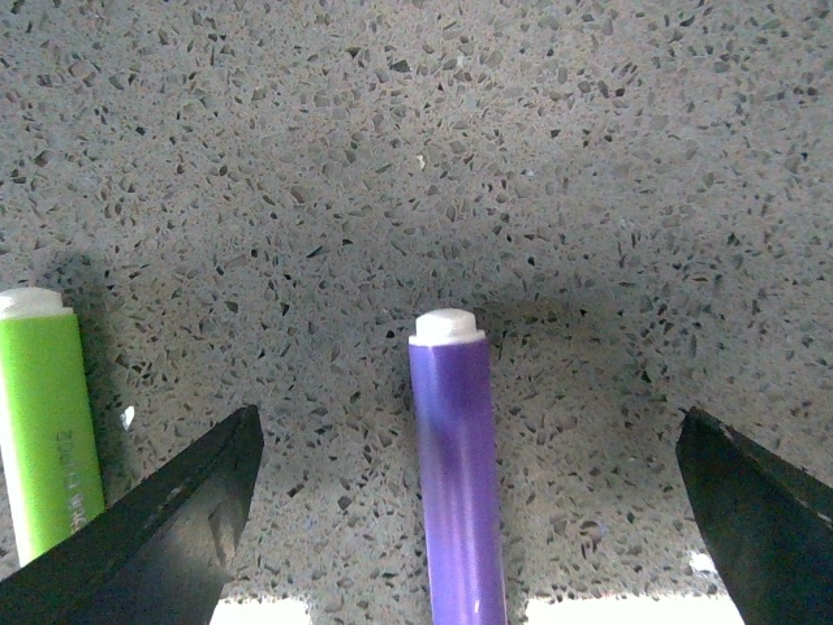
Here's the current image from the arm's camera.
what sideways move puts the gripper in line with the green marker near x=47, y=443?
83 mm to the left.
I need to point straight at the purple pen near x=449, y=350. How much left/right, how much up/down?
3 mm to the left, 14 mm up.
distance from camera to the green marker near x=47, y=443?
104 mm.
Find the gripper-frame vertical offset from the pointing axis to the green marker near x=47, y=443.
4 mm down.
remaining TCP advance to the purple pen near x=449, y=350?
6 mm.
